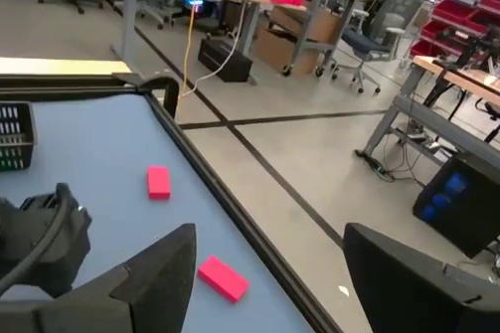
How far does the arm still need to advance before the fingertips are even with the red block at x=216, y=273? Report lengths in mm.
224
Does the red block at x=216, y=273 sit on the left-hand side of the gripper in this picture? Write 1 for yes and 0 for no.
1
